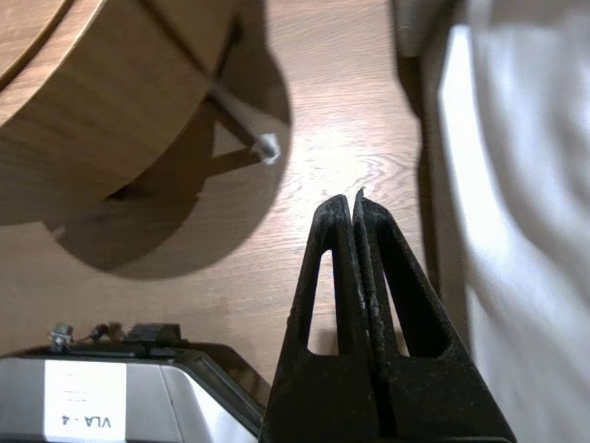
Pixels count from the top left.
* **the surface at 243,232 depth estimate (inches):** 32.0
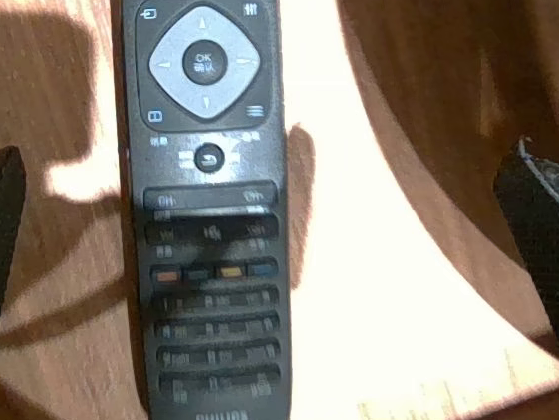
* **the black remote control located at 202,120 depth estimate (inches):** 7.4
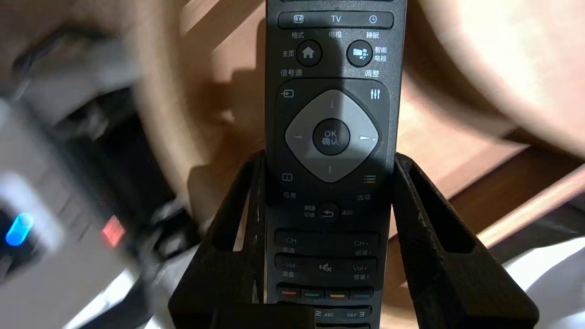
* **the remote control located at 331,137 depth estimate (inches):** 3.3
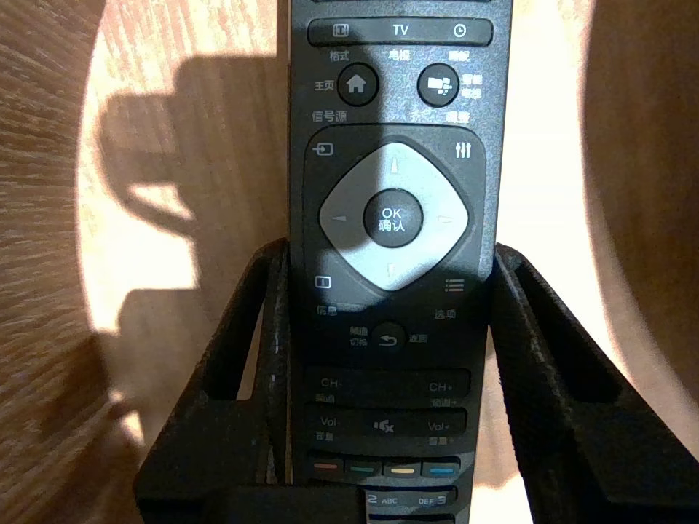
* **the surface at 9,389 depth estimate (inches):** 4.1
